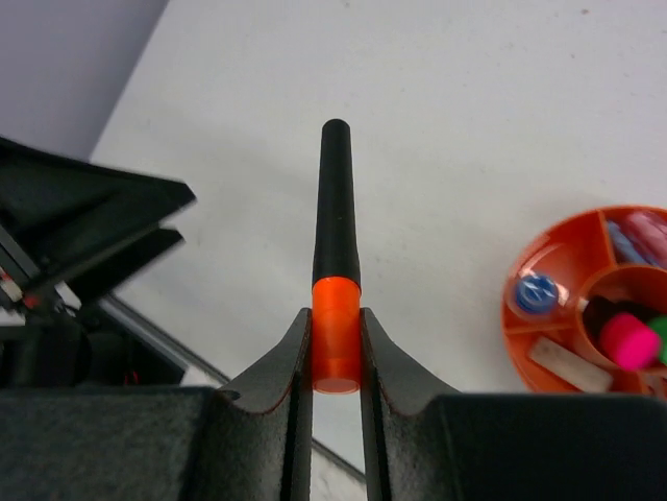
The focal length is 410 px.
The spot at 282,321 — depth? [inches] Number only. 17.3
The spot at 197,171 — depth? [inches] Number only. 20.6
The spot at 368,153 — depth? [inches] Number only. 17.3
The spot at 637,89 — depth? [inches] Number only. 14.0
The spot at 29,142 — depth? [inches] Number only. 23.1
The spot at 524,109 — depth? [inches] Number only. 15.3
